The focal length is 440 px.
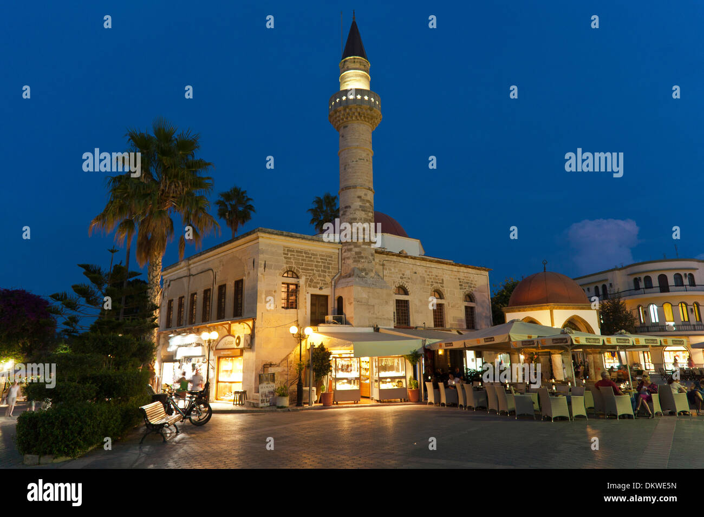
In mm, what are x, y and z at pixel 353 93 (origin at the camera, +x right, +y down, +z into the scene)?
(66, -8111, 21609)

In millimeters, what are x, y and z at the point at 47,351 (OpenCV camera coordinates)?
(-18173, 5551, 26344)

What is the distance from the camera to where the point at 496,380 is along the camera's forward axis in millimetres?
20891

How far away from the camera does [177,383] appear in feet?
60.1

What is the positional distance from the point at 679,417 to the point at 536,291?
14513 millimetres

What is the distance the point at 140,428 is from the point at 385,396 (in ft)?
30.4

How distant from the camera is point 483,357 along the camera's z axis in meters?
23.2

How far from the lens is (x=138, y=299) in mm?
13820

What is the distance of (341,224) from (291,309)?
5.05m

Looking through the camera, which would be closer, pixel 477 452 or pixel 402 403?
pixel 477 452

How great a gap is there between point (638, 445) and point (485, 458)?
304 cm

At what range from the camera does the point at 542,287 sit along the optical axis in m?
25.9

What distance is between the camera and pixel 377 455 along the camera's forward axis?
7.31 meters

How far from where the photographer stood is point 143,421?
36.0ft

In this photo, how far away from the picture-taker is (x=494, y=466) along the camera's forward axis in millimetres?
6387

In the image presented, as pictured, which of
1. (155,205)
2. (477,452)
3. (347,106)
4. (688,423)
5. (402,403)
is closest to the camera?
(477,452)

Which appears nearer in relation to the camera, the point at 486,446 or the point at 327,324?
the point at 486,446

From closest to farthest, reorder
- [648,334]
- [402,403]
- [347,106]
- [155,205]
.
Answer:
[155,205], [402,403], [347,106], [648,334]

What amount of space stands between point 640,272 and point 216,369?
37109 mm

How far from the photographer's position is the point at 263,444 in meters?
8.45

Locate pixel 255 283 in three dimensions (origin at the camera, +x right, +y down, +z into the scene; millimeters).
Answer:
(-3975, 1013, 18125)

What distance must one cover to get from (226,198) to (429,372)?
67.0 ft
